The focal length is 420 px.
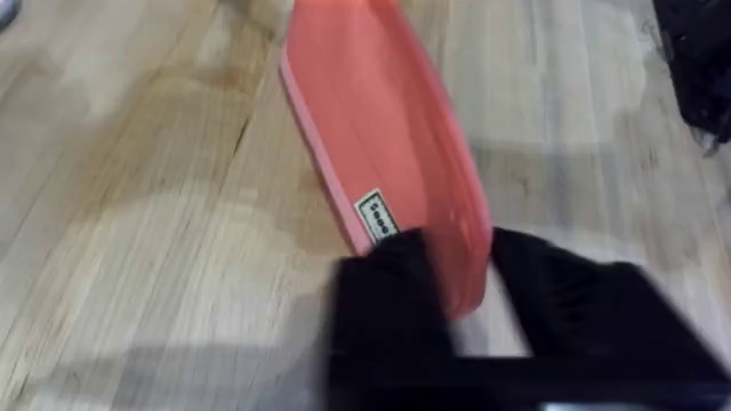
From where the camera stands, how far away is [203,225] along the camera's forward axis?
0.25 m

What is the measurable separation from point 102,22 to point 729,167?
53.9cm

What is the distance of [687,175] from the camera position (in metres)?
0.37

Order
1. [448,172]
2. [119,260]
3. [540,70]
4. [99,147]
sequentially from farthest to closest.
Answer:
[540,70] > [99,147] > [119,260] > [448,172]

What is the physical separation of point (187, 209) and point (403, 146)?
0.442ft

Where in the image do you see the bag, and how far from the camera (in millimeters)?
(388,148), 216 millimeters

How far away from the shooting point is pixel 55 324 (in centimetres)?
20.9

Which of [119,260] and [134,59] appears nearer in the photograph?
[119,260]

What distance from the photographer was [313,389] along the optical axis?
22.5 cm

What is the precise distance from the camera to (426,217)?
0.21 meters

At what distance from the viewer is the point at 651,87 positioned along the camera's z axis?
40.9cm

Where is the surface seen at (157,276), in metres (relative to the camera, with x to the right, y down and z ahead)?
(-0.113, 0.037, 0.230)

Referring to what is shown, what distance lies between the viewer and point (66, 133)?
0.25m

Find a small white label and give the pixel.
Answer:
[375,215]

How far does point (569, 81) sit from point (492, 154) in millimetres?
130

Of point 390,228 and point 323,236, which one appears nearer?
point 390,228

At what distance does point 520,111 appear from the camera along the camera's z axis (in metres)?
0.35

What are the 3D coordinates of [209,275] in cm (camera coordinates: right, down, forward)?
(-8.7, 3.7, 23.6)

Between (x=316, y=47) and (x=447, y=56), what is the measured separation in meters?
0.16
